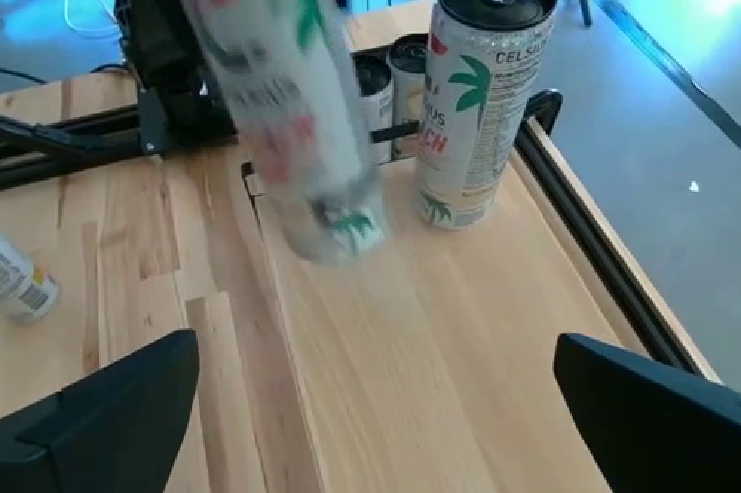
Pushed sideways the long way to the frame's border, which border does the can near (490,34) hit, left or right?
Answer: Left.
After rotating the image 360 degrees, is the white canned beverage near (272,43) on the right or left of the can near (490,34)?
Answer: Left.
